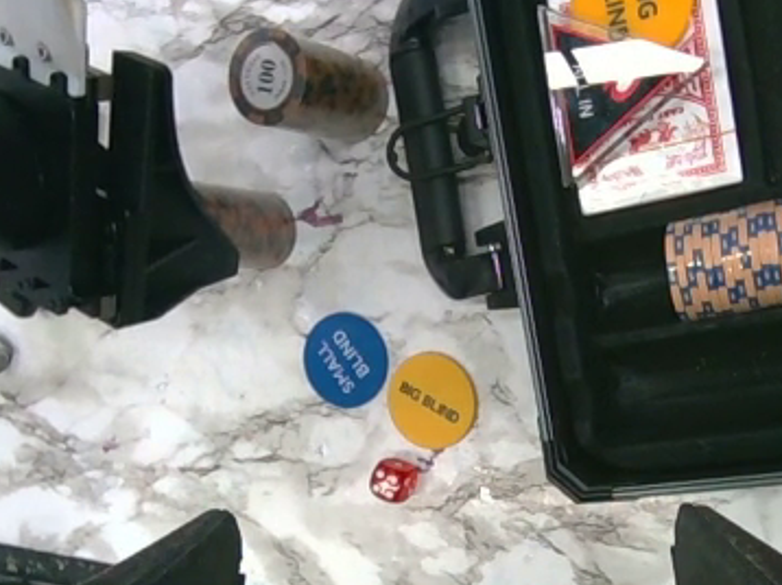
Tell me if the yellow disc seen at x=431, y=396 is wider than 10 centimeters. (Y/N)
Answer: N
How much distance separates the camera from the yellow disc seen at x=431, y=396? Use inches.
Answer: 16.6 inches from the camera.
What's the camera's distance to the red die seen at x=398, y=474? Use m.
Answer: Depth: 0.424 meters.
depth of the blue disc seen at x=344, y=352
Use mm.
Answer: 437 millimeters from the camera.
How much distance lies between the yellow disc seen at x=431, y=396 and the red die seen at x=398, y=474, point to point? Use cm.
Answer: Around 4.2 centimeters.
